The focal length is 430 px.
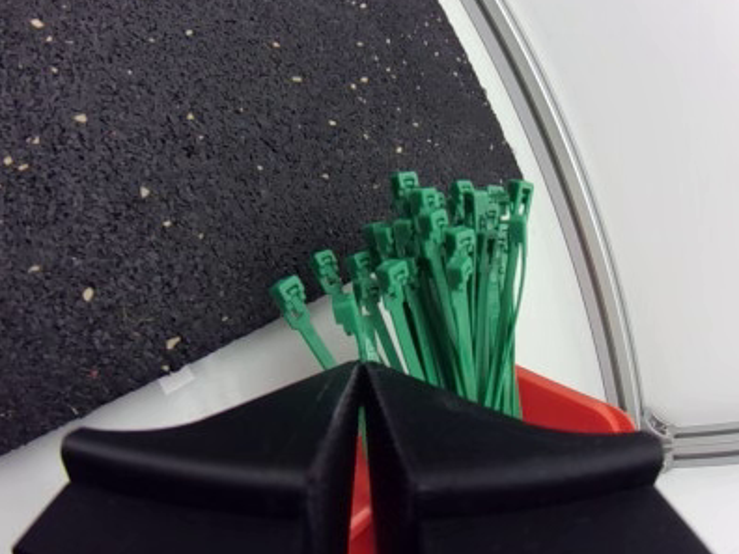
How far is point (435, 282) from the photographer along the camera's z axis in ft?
0.435

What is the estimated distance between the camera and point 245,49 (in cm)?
19.0

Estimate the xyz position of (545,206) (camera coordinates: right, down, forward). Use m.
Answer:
(0.181, -0.071, 0.405)

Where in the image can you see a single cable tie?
(361,433)

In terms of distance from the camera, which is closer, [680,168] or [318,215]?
[318,215]

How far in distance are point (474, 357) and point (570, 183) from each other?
0.333 meters

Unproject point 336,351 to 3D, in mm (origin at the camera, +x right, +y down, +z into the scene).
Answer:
(-16, 37, 205)

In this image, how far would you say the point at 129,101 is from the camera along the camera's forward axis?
0.149 meters

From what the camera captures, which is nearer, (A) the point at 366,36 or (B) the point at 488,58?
(A) the point at 366,36

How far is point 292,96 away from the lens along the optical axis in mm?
205

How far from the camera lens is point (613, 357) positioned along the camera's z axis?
435mm

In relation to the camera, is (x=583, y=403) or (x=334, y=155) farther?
(x=334, y=155)

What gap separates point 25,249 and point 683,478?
24.40 inches

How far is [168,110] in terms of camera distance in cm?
16.1

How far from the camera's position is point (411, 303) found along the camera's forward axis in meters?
0.135

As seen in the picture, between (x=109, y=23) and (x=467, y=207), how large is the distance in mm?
181

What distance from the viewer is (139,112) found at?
152 millimetres

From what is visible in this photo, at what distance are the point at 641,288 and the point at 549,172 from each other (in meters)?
0.175
